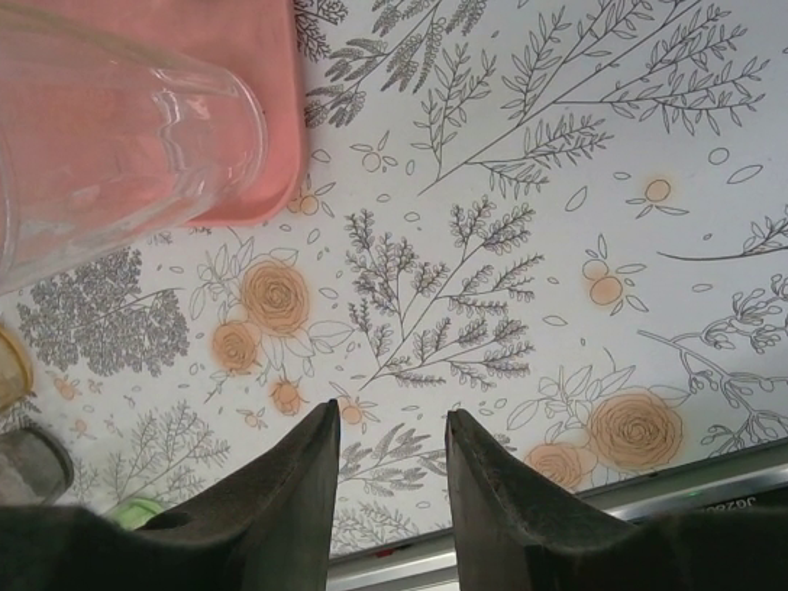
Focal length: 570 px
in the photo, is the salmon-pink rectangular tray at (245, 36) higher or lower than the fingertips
Higher
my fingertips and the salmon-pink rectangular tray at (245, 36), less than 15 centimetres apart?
No
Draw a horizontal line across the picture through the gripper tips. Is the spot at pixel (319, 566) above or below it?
Below
